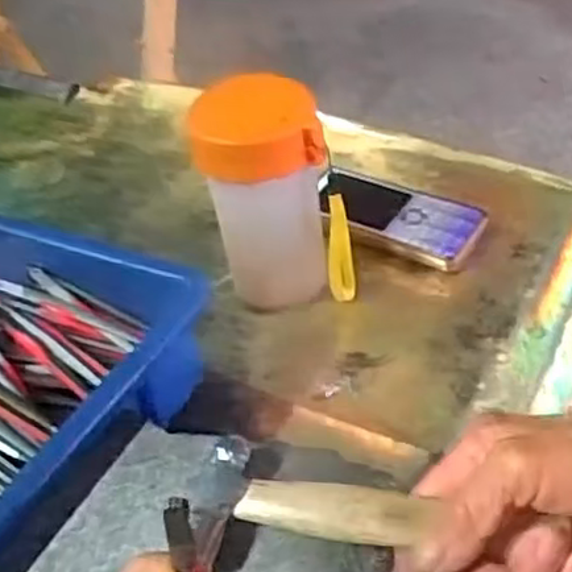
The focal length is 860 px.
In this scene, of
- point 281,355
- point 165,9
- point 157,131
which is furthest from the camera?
point 165,9

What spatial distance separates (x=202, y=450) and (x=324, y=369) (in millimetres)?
124

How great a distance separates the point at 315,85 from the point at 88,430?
63.44 inches

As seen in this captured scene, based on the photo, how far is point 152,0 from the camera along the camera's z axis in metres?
1.144

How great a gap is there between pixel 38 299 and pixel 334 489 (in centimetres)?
22.3

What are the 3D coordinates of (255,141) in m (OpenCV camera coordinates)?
(-0.016, -0.075, 0.443)

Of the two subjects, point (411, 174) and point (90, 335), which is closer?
point (90, 335)

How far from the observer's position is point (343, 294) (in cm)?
52.7

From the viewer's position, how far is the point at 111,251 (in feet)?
1.552

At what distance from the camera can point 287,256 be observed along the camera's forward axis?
52.4cm

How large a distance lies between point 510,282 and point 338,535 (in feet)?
0.801

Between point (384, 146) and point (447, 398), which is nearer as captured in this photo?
point (447, 398)

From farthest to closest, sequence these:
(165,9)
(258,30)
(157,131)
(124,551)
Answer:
(258,30), (165,9), (157,131), (124,551)

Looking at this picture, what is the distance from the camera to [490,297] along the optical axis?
517 millimetres

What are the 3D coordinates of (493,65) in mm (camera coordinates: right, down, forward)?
(433, -461, 1761)

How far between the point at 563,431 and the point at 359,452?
0.171 meters

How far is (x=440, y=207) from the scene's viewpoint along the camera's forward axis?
0.563m

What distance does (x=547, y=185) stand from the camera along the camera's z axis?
1.955 ft

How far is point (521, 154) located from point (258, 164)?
49.22 inches

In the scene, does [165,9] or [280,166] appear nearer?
[280,166]

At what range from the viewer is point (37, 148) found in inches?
27.32

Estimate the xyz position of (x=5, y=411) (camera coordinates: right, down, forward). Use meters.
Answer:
(-0.135, 0.061, 0.422)

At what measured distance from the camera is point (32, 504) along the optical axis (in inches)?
15.30
